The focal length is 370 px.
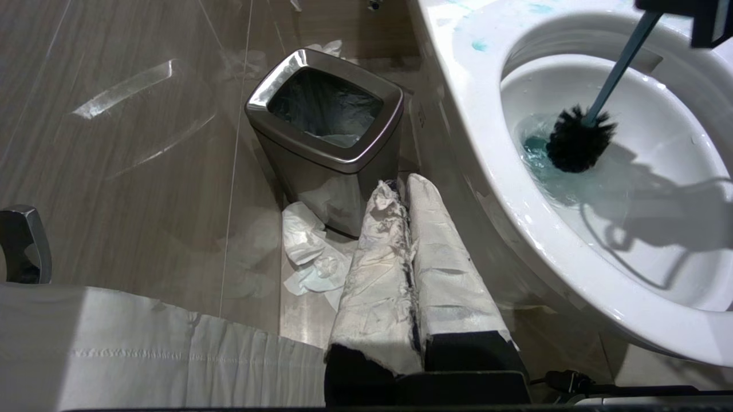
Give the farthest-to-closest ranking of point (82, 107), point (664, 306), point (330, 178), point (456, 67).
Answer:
point (330, 178) > point (456, 67) > point (664, 306) > point (82, 107)

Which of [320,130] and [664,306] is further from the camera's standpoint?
[320,130]

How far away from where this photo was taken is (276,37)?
0.937m

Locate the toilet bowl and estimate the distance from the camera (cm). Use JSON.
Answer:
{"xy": [475, 131], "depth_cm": 40.8}

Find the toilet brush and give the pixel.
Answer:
(578, 143)

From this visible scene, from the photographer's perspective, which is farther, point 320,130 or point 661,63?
point 320,130

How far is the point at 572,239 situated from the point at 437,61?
0.263m

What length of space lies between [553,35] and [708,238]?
0.314 m

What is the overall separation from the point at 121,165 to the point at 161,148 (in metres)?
0.065

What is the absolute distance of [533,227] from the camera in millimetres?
355

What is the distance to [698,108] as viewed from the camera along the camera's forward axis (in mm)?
485

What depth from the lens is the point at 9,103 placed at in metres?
0.198

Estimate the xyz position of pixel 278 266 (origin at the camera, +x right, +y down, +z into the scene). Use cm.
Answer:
(-18.2, 11.6, 73.5)

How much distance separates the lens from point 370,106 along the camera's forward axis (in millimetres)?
634

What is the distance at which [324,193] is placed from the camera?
2.145 ft

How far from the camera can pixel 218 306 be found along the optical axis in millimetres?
443

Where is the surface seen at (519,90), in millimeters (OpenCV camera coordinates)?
(207, -164, 518)

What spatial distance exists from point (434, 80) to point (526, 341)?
1.663 ft

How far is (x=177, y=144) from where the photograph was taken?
379mm
